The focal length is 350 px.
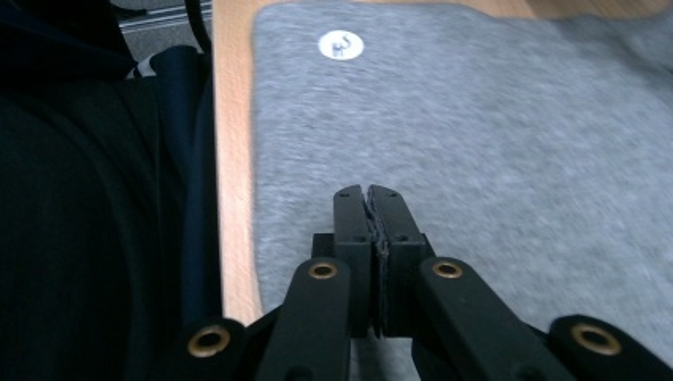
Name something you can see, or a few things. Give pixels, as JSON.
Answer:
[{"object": "label", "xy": [342, 45]}, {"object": "dark sleeve", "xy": [96, 197]}, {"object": "cloth", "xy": [491, 119]}]

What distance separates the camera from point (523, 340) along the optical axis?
0.052 metres

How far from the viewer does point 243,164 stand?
0.177m
